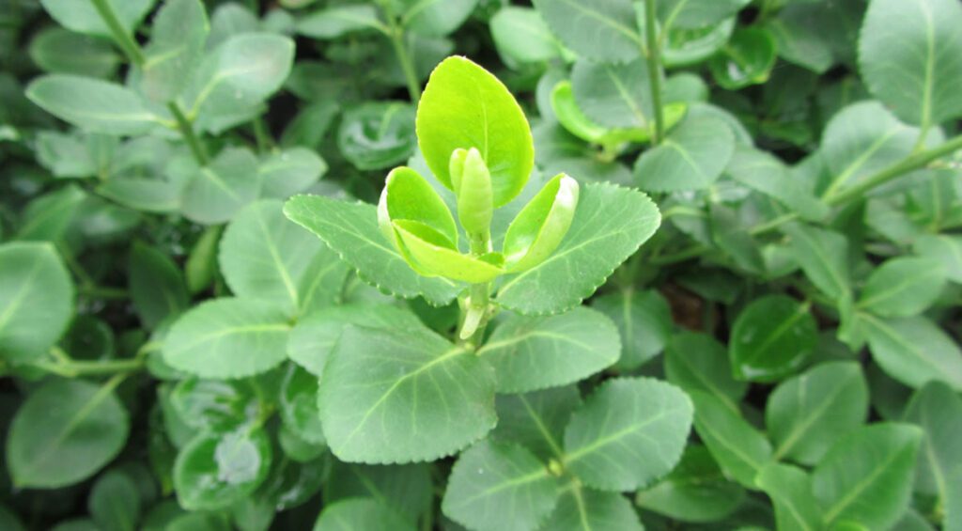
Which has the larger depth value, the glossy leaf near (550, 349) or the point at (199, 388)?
Looks like the point at (199, 388).
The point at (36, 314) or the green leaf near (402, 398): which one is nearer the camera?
That's the green leaf near (402, 398).
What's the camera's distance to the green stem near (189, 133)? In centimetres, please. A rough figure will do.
The depth is 27 centimetres.
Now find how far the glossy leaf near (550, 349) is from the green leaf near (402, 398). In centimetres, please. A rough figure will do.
Estimated: 4 centimetres.
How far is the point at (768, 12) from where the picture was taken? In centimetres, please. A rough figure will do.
It's 31 centimetres away.
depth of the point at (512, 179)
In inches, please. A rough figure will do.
The camera is 7 inches from the point at (512, 179).
